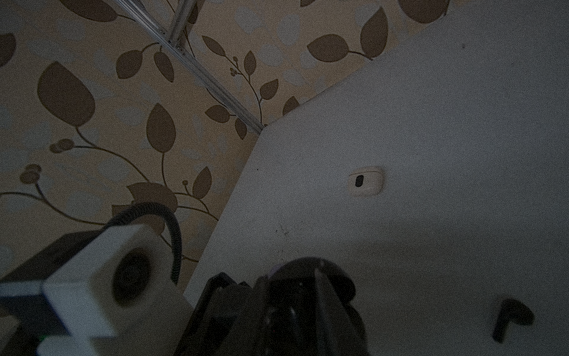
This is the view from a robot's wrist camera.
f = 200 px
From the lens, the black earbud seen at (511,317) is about 14.9 centimeters away.
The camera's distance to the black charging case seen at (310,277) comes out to 9.6 centimeters.
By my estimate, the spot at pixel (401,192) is 26.9 centimeters from the camera.
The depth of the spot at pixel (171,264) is 10.4 centimeters.
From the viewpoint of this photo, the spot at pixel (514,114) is 22.6 centimeters away.
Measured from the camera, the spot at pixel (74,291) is 6.8 centimeters away.
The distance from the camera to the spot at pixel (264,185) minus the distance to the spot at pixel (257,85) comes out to -18.2 centimeters.
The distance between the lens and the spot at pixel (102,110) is 54.6 centimeters.
